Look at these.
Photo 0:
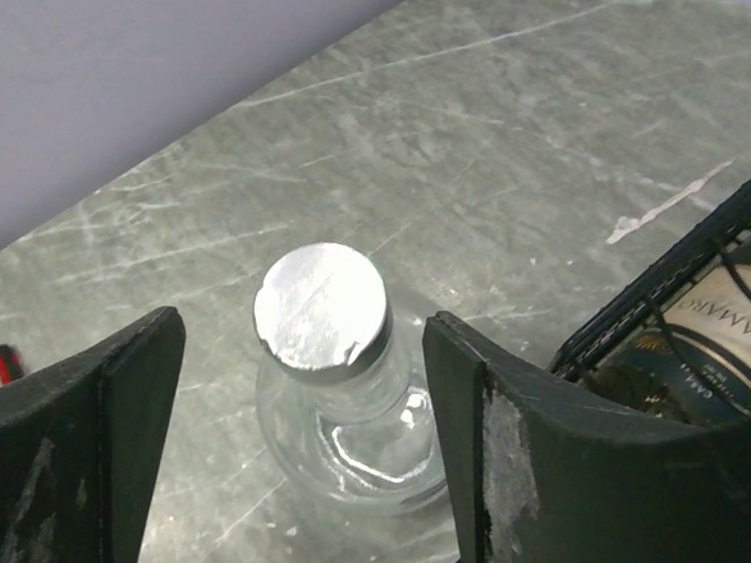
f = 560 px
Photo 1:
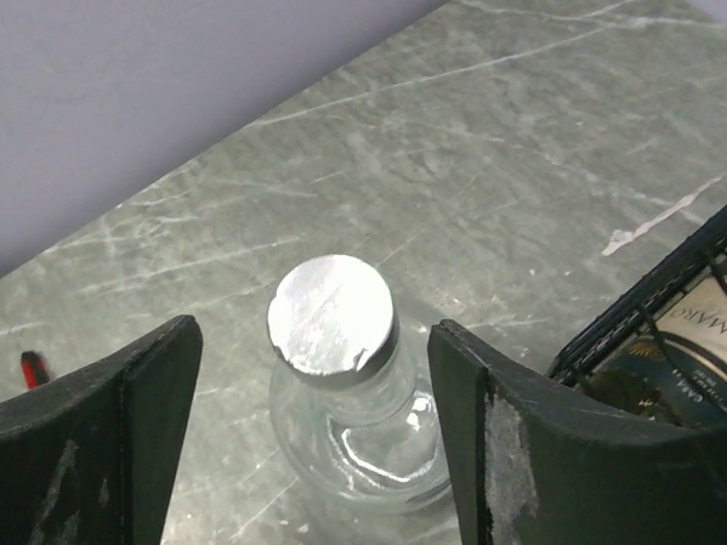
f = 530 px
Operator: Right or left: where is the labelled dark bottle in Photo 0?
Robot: Right
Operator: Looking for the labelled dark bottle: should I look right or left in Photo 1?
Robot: Right
